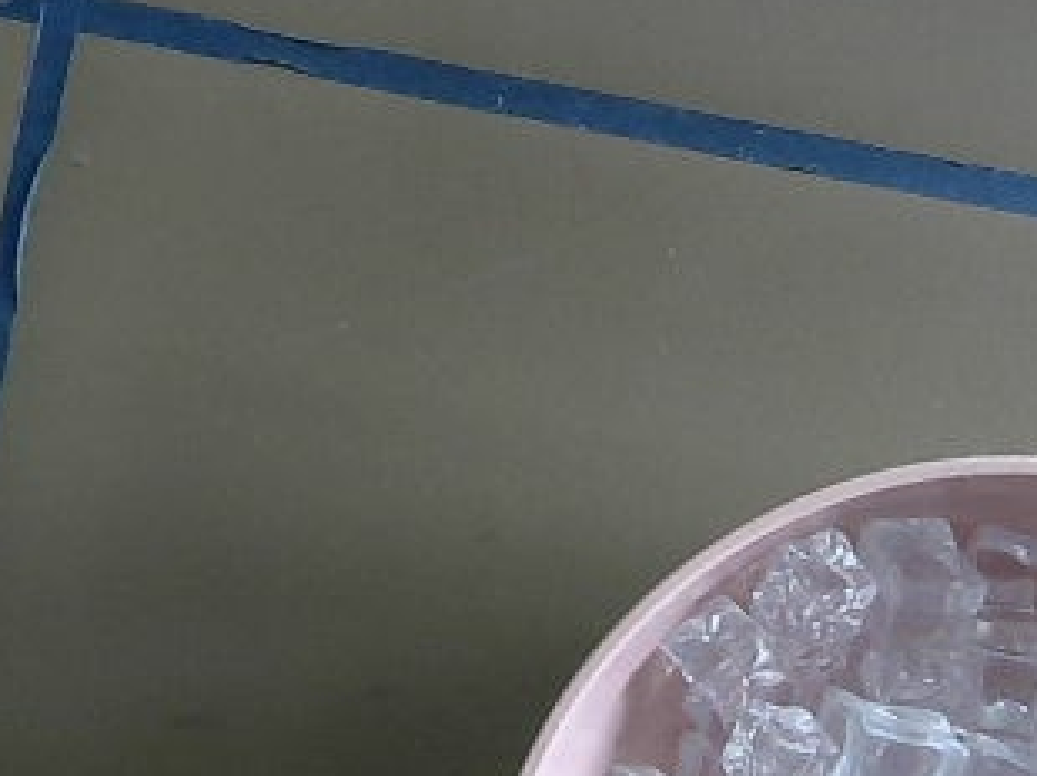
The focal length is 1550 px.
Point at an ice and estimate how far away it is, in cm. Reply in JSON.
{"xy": [811, 600], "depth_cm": 33.4}
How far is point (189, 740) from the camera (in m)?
0.396
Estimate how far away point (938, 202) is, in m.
0.388
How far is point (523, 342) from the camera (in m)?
0.392
